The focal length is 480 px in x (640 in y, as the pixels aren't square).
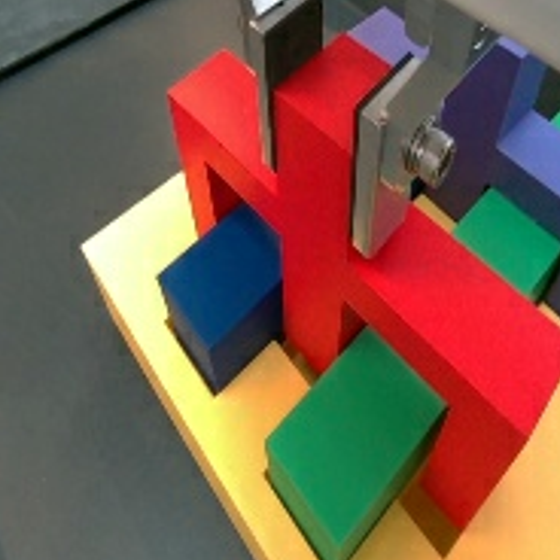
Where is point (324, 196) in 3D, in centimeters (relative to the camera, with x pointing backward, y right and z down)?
(-13.9, 1.3, -1.8)

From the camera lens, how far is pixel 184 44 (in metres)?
0.42

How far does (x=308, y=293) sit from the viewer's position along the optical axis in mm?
177

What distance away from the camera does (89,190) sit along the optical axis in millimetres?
340

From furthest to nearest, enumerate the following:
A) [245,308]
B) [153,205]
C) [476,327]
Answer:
[153,205], [245,308], [476,327]

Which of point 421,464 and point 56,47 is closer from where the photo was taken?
point 421,464

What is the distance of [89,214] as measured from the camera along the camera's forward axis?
32.9 centimetres

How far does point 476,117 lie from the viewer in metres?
0.20

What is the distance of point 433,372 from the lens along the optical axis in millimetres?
138

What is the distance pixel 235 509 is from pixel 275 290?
0.221ft

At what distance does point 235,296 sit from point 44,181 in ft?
0.73

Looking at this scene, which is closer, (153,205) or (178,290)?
(178,290)

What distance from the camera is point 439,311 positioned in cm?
13.7

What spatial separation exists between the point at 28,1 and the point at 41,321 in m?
0.24

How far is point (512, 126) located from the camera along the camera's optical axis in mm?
206

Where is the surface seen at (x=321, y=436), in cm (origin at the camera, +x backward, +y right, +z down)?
(-16.2, 1.4, 4.0)

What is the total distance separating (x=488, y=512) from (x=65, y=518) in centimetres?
19.5

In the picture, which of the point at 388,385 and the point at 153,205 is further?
the point at 153,205

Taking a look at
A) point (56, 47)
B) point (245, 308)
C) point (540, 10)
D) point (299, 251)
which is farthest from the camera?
point (56, 47)

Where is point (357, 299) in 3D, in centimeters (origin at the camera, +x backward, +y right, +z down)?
(-15.2, 2.5, 0.5)

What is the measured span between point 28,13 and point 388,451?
0.41m

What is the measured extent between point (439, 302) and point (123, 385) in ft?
0.63

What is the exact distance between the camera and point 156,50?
1.362 ft
